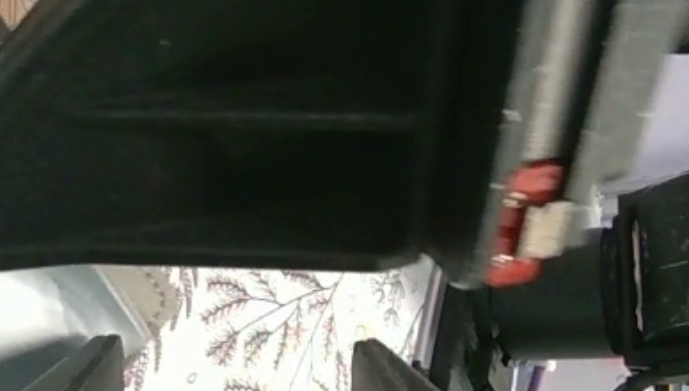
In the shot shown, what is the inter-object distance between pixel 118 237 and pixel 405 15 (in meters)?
0.052

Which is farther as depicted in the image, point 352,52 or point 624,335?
point 624,335

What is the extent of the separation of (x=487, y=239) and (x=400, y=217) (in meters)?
0.013

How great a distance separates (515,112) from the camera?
100 millimetres

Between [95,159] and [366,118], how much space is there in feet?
0.127

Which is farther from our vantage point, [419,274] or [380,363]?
[419,274]

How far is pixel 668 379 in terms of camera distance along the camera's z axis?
0.336 metres

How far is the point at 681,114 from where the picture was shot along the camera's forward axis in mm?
657

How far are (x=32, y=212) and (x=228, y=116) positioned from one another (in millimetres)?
32

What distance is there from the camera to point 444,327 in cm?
35.6

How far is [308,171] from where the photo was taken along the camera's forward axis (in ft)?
0.377

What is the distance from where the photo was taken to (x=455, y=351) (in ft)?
1.148

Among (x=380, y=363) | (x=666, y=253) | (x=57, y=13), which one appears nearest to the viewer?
(x=57, y=13)

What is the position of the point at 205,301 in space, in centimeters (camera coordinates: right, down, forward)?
(-3.9, 2.9, 20.8)

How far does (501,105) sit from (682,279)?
0.251 m

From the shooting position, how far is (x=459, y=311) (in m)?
0.361

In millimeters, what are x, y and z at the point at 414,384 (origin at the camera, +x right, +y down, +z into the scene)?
(10, 28, 114)

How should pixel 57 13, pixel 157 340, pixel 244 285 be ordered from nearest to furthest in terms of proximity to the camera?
pixel 57 13, pixel 157 340, pixel 244 285

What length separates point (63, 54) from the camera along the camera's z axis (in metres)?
0.098

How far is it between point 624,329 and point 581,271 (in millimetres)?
31

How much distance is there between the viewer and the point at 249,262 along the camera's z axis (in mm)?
115

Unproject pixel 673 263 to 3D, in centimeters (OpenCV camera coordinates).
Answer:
(13.1, 2.8, 32.4)
